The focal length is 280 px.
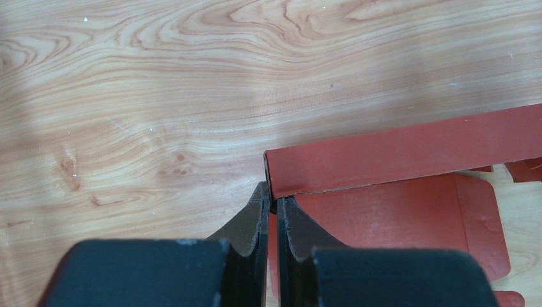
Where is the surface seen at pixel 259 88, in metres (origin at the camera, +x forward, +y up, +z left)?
(0.200, 0.049, 0.012)

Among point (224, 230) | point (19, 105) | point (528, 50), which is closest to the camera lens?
point (224, 230)

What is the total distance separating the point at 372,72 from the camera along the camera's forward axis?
0.19 metres

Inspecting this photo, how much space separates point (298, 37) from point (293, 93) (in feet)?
0.13

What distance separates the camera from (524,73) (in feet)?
0.61

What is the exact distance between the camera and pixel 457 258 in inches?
1.29

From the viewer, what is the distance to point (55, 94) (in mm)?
212

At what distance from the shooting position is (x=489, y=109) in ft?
0.62

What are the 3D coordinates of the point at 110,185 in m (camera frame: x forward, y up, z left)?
(0.213, -0.023, 0.129)

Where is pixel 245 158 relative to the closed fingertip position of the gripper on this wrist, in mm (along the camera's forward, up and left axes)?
(54, 15, 21)

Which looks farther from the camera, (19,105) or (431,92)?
(19,105)

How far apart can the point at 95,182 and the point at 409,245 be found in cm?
23.6

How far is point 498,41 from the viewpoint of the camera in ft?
0.61

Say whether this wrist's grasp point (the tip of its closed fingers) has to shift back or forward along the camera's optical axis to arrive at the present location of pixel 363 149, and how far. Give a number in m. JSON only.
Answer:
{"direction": "back", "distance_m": 0.033}

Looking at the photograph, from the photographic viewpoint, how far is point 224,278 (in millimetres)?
31

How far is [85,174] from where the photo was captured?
214 millimetres

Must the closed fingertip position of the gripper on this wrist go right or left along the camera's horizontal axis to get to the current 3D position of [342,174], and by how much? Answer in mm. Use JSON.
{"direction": "right", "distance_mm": 29}

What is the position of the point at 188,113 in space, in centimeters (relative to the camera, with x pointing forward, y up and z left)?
(20.5, 3.2, 6.5)

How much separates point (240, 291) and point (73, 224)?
23.6cm

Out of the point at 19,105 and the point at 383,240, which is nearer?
the point at 383,240

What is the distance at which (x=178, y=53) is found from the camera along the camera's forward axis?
203 millimetres

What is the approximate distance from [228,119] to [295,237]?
0.457ft

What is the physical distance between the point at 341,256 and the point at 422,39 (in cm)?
20.6

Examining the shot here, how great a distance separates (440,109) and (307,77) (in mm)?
95

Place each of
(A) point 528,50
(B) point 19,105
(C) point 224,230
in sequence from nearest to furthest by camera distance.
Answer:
(C) point 224,230, (A) point 528,50, (B) point 19,105

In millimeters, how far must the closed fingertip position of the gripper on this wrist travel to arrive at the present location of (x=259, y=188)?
17
